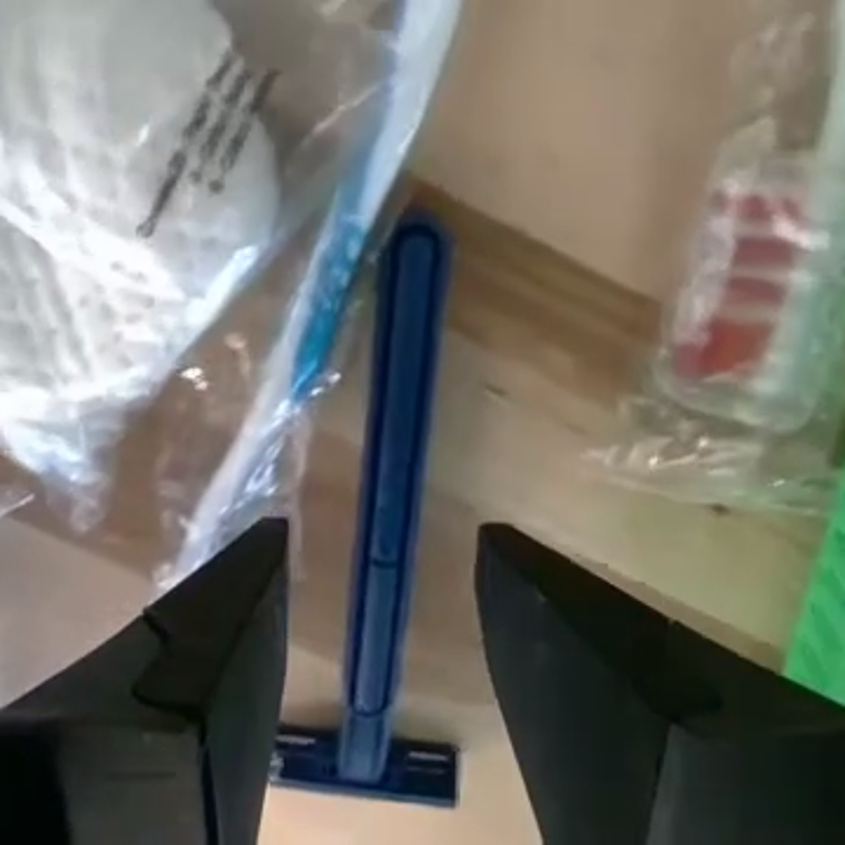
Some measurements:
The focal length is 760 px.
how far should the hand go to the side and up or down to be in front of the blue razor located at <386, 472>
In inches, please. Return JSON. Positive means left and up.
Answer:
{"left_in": 0.0, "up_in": 0.2}
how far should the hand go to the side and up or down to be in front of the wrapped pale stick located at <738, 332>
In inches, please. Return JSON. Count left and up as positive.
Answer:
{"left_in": -2.0, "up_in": 1.2}
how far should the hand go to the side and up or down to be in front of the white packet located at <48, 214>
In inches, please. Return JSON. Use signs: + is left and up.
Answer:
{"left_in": 1.8, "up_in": 1.9}
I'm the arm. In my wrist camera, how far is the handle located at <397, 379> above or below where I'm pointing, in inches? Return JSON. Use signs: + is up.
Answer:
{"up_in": 0.8}
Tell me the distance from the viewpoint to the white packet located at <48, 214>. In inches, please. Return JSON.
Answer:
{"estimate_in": 3.6}
